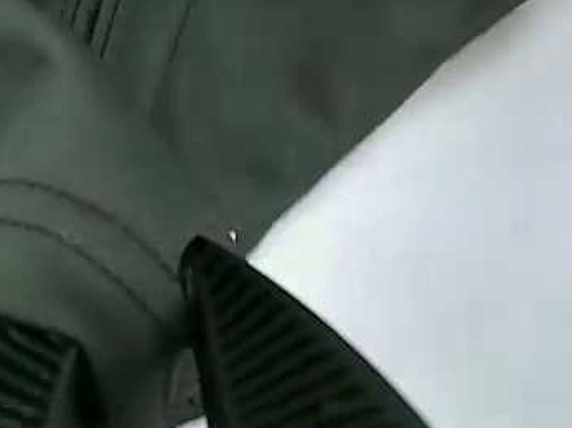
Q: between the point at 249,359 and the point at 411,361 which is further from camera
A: The point at 411,361, I'd say.
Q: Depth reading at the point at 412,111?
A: I'd estimate 21 cm.
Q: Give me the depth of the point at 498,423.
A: Maybe 25 cm.
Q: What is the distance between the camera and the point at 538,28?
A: Close to 20 cm.
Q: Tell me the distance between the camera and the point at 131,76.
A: It's roughly 19 cm from the lens.
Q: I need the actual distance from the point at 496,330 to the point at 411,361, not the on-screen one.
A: Around 3 cm.
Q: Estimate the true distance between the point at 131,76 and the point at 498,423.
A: Around 16 cm.
